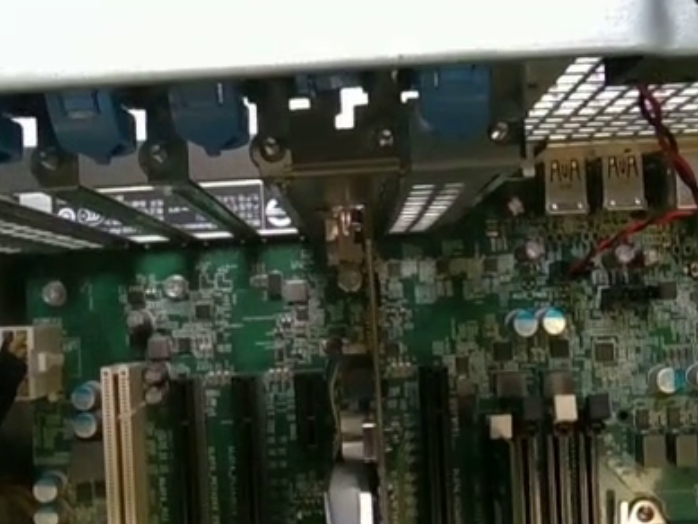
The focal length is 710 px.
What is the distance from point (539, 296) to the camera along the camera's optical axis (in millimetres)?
236

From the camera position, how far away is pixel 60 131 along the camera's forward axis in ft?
0.381

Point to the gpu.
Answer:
[370, 383]

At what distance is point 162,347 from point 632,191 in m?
0.159

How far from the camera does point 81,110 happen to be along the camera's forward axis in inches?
4.46

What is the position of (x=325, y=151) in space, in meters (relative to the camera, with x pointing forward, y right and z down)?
(0.126, -0.004, -0.019)

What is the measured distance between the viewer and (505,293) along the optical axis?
0.236 meters

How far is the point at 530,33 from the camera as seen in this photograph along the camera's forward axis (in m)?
0.087

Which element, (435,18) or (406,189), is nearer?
(435,18)

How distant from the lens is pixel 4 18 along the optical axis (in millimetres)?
87

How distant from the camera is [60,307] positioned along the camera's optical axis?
0.775 ft

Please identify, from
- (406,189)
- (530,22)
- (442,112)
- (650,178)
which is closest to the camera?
(530,22)

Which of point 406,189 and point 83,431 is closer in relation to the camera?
point 406,189

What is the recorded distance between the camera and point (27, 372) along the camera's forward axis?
209mm

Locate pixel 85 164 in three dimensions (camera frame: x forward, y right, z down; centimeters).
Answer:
(13.1, -4.9, -1.8)

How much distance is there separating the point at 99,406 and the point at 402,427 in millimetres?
101

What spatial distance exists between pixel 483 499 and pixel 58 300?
6.20 inches

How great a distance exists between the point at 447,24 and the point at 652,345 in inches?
7.12
